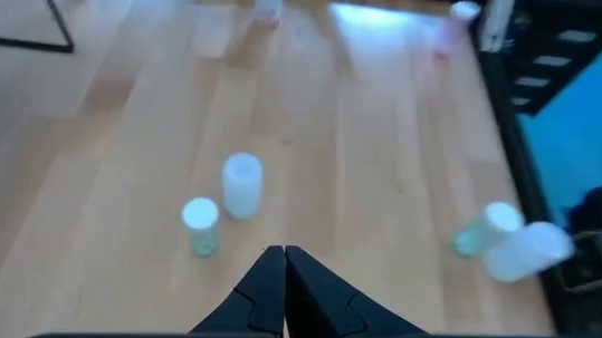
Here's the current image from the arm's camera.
Seen from the reverse side of a transparent slide of this photo, which side of the small translucent bottle at (200, 211) is the white bottle at (538, 247) on: right or left? -> left
If paper is unrolled rightward across the image from beyond both, which of the white bottle at (538, 247) or the small translucent bottle at (200, 211) vanishes under it second? -> the white bottle
